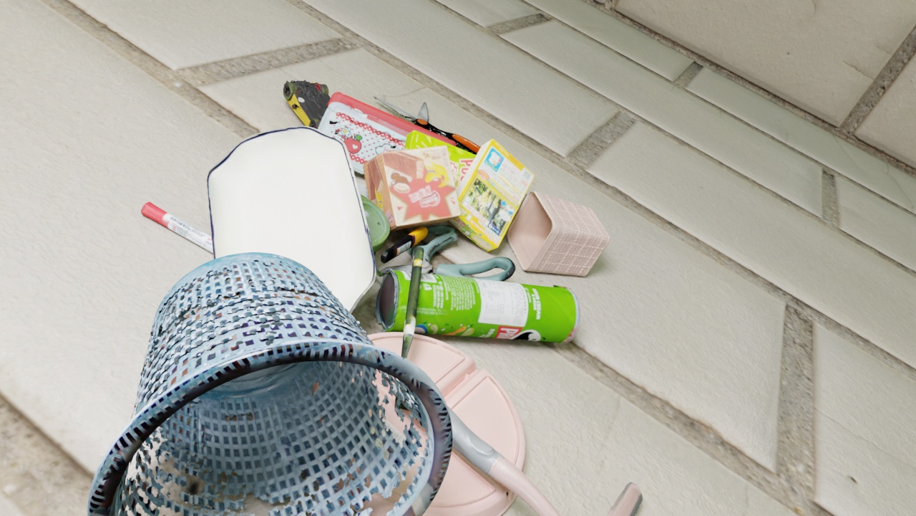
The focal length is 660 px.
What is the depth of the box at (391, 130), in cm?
97.9
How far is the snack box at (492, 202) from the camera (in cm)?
93.0
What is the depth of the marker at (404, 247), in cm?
80.6
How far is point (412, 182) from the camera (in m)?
0.81
